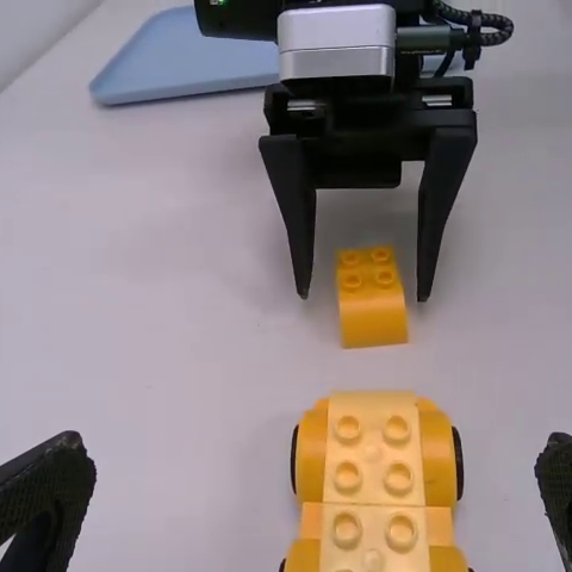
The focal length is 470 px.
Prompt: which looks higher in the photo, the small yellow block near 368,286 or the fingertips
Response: The small yellow block near 368,286 is higher in the photo.

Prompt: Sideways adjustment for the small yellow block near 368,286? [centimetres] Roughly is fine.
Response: 3 cm right, approximately.

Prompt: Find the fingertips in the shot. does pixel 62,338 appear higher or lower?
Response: Pixel 62,338 is higher in the shot.

